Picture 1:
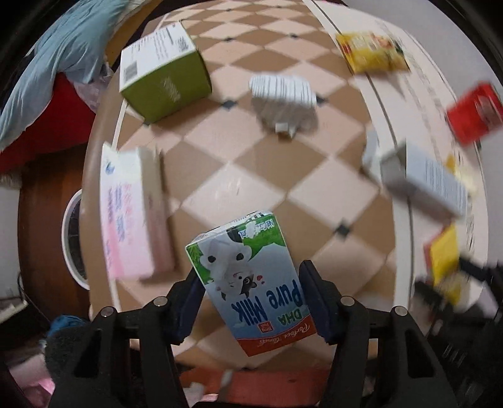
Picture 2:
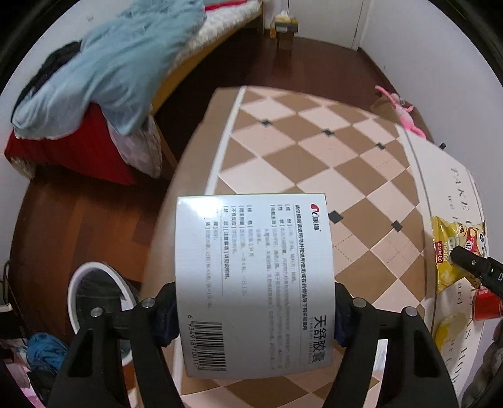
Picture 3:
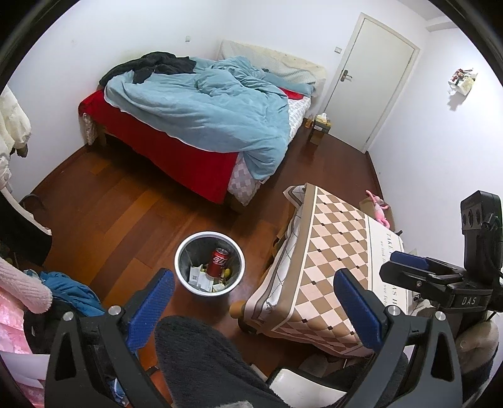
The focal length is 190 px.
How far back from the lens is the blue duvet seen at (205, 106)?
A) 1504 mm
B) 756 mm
B

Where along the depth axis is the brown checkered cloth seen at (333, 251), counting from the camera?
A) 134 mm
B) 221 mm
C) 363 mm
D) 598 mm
D

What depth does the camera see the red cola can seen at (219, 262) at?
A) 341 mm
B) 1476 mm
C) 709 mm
C

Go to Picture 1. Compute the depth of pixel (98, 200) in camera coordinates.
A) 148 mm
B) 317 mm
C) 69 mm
A

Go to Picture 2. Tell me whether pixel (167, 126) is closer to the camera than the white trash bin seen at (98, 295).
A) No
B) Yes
A

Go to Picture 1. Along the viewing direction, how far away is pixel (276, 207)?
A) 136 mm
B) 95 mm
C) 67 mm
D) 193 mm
A

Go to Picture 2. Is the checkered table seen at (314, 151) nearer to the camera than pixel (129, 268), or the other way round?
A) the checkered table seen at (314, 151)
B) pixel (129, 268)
A

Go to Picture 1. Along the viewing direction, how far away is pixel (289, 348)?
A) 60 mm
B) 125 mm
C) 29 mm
B

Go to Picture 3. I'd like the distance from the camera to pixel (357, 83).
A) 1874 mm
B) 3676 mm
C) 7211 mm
A

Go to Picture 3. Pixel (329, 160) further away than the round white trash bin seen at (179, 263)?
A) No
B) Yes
B

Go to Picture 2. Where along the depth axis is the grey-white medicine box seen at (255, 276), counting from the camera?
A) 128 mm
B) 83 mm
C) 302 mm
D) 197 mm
B

